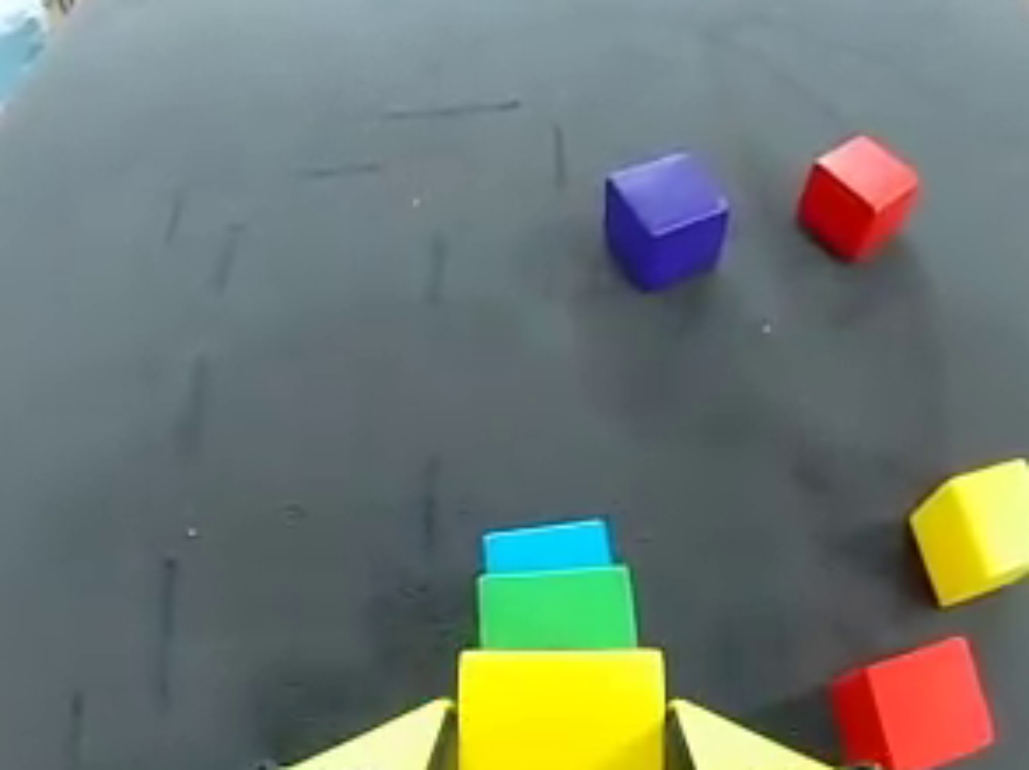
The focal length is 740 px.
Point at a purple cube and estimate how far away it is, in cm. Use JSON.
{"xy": [659, 208], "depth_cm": 23.0}
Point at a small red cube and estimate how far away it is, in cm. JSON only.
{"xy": [855, 204], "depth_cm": 23.8}
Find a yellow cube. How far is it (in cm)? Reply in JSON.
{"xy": [981, 530], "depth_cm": 17.9}
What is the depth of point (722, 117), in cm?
29.6
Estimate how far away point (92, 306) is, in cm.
25.7
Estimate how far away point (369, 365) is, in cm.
24.1
